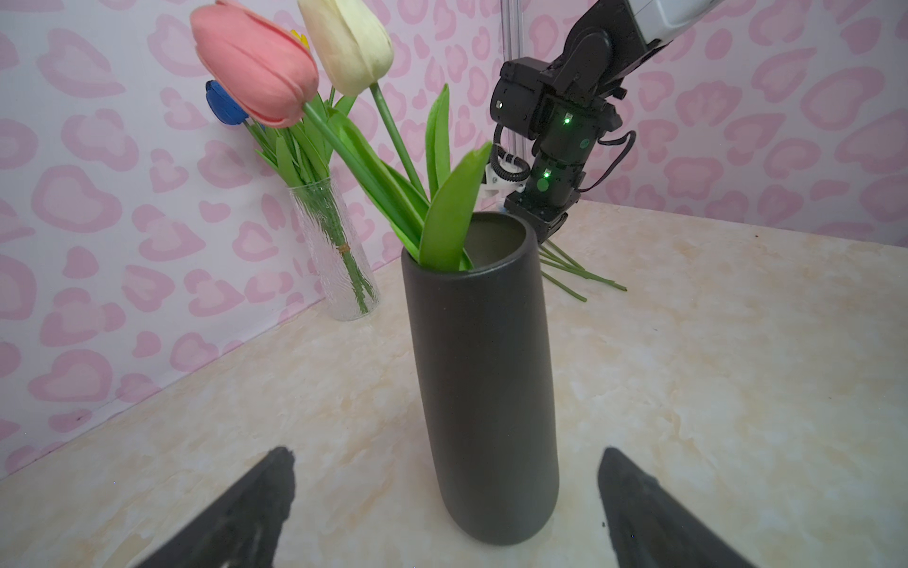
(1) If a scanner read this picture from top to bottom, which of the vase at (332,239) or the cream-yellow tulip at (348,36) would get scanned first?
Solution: The cream-yellow tulip
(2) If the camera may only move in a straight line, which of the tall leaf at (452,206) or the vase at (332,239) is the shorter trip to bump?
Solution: The tall leaf
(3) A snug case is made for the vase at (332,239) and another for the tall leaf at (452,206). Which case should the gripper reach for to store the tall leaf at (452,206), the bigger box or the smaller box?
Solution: The smaller box
